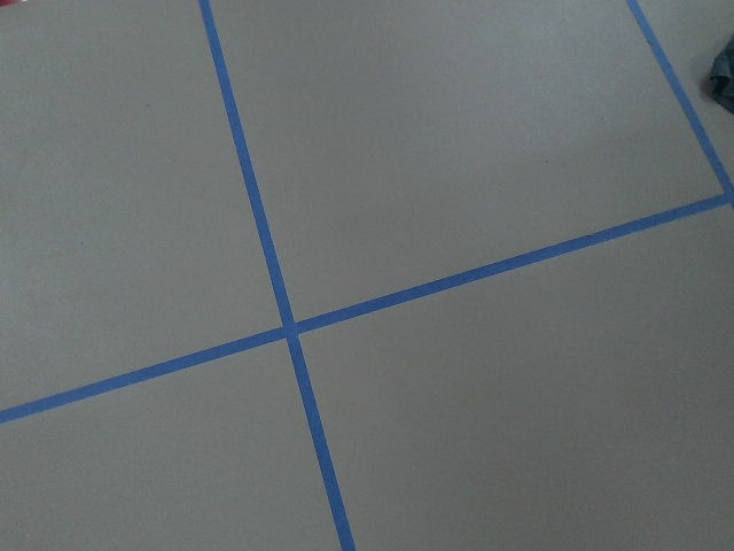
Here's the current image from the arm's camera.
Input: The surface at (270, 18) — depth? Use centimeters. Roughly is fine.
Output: 52 centimeters
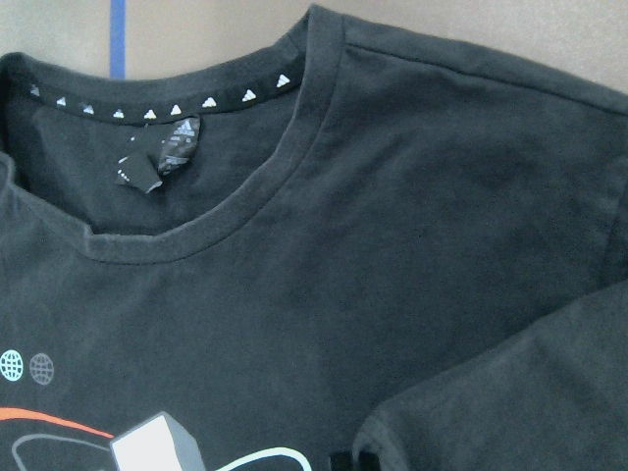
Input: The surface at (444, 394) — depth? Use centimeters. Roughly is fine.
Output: 18 centimeters
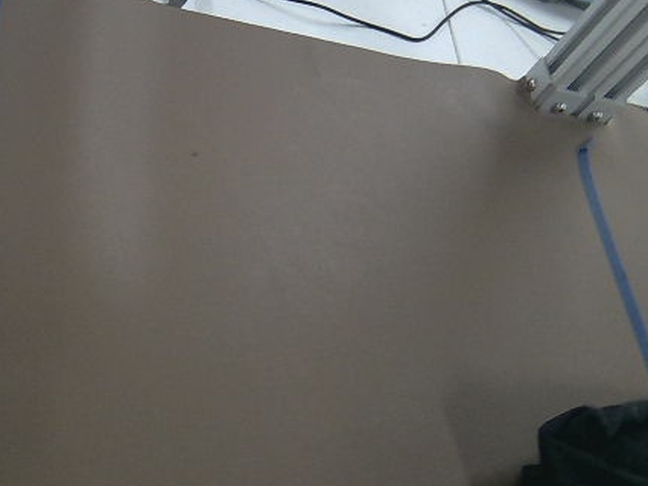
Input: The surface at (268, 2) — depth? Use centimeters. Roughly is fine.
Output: 65 centimeters
